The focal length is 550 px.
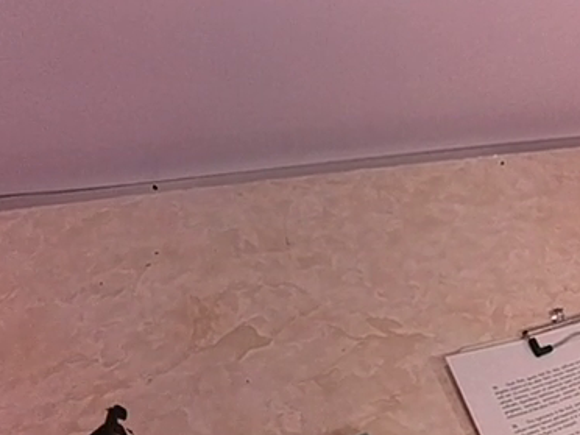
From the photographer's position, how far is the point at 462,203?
540mm

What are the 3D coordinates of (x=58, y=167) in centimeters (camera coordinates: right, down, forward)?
(-25.0, -5.0, 55.7)

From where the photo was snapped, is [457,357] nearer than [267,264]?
Yes

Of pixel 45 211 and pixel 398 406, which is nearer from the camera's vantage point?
pixel 398 406

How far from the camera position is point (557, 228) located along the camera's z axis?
513mm

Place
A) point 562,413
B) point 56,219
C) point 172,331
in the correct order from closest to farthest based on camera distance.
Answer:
point 562,413, point 172,331, point 56,219

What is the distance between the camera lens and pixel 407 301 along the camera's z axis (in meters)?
0.447

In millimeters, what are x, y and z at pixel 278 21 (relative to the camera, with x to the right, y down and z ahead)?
(-14, -184, 496)

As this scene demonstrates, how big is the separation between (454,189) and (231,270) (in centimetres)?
24.8

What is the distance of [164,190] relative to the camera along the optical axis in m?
0.550

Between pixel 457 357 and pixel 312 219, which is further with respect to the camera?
pixel 312 219

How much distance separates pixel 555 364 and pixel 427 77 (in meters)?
0.330

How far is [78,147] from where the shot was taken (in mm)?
545

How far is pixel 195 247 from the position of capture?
1.618 feet

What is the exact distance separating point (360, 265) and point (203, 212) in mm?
160

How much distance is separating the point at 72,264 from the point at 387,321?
0.281 metres

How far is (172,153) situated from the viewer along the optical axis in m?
0.574

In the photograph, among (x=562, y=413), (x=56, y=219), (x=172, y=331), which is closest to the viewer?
(x=562, y=413)

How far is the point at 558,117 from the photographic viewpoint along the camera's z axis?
25.36 inches

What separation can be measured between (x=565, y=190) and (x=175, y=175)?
0.430m

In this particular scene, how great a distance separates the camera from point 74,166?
55.9cm

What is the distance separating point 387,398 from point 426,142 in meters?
0.345

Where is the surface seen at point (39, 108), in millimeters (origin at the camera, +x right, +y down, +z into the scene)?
(-252, -104, 506)
